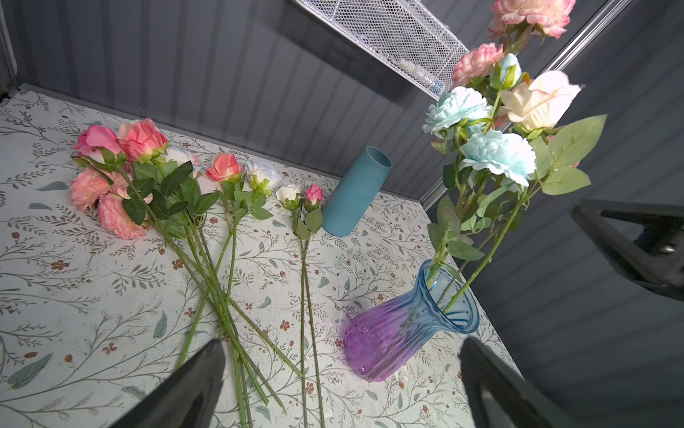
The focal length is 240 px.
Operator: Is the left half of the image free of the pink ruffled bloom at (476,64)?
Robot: yes
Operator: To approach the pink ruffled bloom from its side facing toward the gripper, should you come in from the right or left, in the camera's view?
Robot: left
